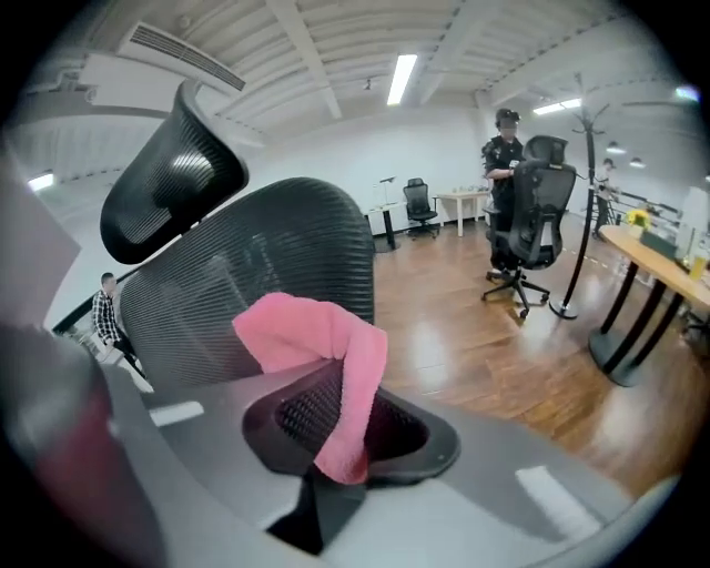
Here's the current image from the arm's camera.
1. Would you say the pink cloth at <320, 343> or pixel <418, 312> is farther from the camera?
pixel <418, 312>
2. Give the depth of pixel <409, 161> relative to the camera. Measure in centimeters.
282.7
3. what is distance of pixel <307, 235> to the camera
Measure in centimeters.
11.4
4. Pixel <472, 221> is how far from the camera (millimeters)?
3248
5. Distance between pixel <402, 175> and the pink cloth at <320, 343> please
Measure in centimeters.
369.1
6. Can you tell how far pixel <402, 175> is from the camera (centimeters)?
297.0
